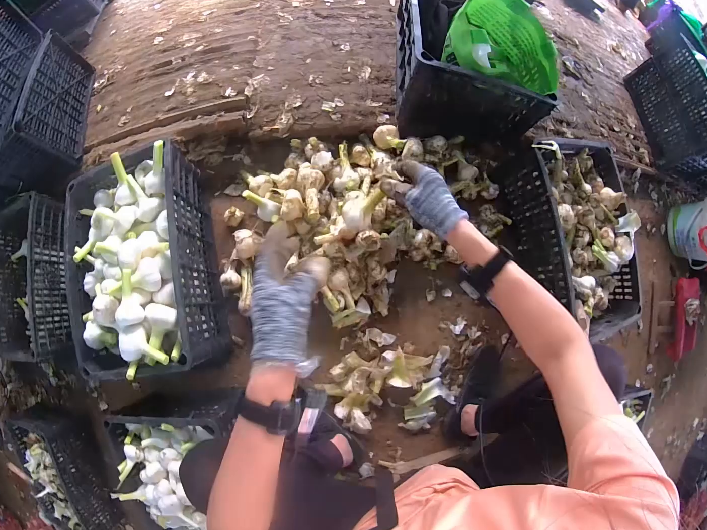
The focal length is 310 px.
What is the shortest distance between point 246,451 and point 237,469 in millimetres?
24

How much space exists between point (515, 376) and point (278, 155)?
0.858 meters

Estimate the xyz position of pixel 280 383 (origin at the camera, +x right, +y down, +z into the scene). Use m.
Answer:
(-0.068, 0.112, 0.272)

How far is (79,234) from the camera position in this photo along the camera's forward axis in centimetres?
49.2

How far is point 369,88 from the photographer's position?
2.214 feet

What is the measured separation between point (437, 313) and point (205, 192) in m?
0.654

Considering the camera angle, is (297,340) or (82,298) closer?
(297,340)

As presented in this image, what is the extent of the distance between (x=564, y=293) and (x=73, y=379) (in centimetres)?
141.7

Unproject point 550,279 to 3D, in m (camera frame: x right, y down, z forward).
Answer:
(0.442, 0.028, 0.592)

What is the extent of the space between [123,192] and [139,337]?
11.83 inches

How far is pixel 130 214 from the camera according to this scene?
0.487 m

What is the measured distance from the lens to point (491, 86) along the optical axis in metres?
0.478

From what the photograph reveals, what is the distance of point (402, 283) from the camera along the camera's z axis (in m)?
0.725

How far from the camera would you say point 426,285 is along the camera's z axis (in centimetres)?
73.5

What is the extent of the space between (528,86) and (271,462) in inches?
28.22

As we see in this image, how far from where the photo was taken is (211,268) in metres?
0.666

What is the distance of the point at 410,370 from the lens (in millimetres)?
677

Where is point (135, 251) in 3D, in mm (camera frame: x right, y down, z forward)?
(-392, -28, 457)

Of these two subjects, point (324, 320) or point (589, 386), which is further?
point (324, 320)

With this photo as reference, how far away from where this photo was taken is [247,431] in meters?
0.259
